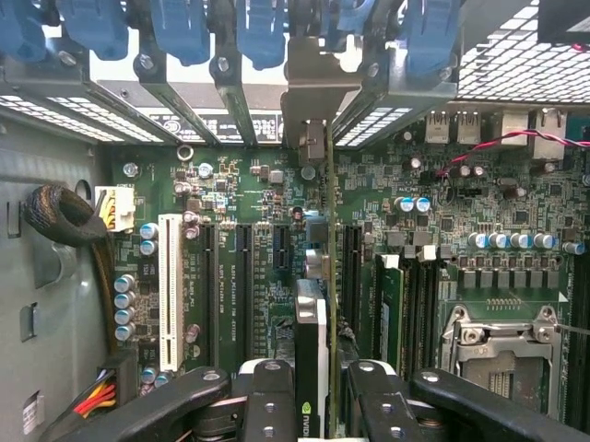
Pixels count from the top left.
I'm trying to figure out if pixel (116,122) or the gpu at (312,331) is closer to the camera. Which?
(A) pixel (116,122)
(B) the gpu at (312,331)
(B) the gpu at (312,331)
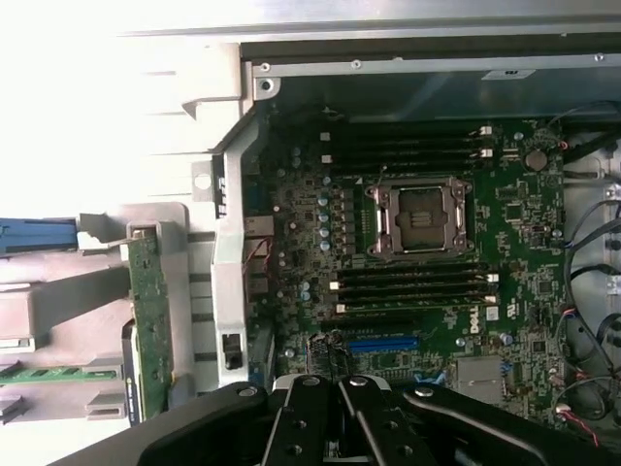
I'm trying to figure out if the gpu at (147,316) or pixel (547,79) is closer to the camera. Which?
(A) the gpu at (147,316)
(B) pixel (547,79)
(B) pixel (547,79)
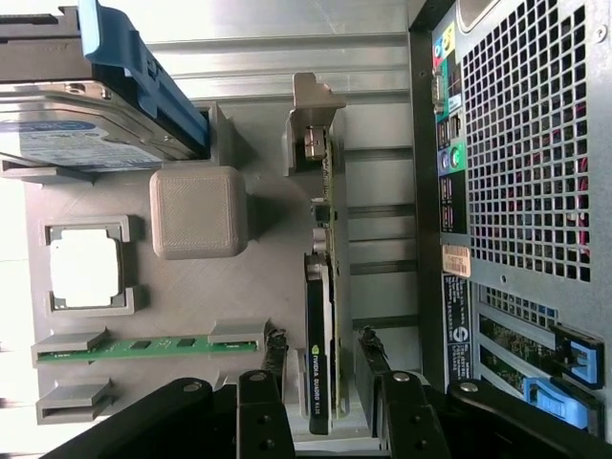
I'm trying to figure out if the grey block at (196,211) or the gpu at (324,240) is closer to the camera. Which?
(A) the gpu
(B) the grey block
(B) the grey block
